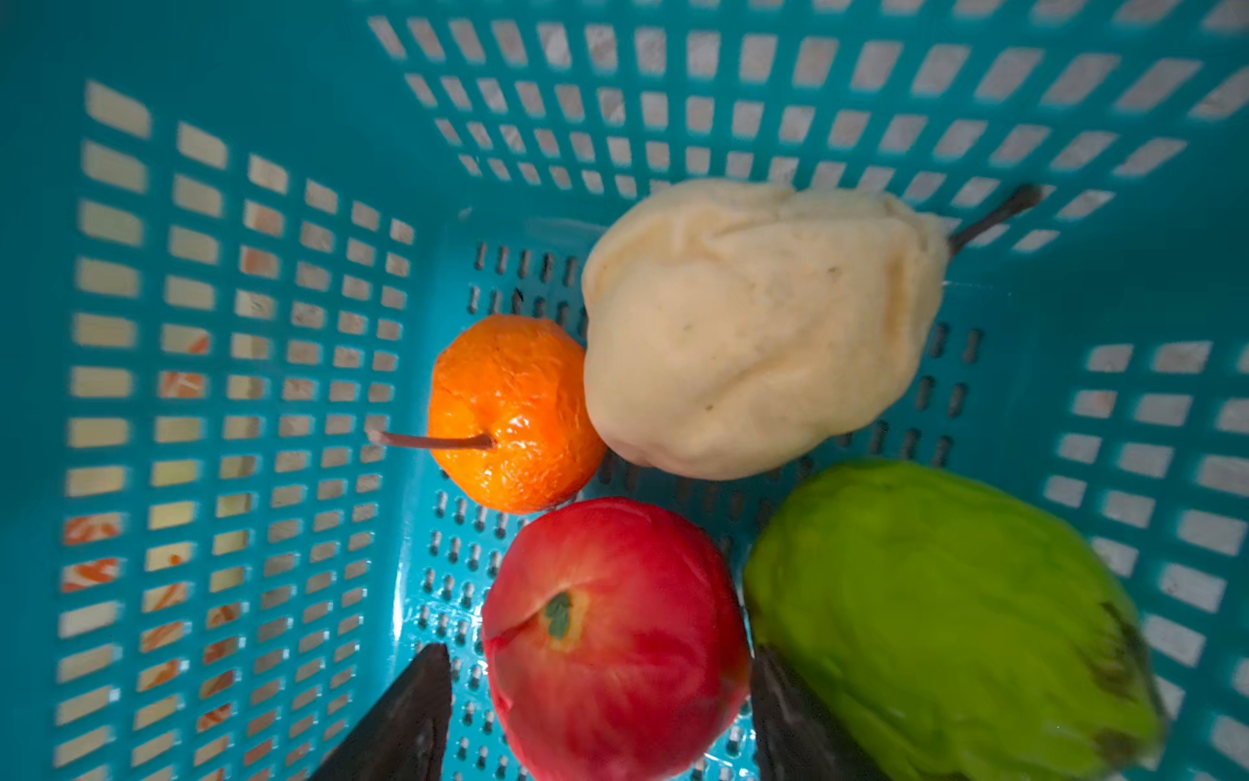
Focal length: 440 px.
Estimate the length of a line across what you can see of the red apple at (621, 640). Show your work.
Physical size ≈ 6.1 cm
Opposite edges: (487, 664), (742, 620)
Size in pixels = √((742 - 487)² + (664 - 620)²) = 259 px
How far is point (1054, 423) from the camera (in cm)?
11.6
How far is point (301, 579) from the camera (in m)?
0.15
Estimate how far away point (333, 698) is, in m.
0.17
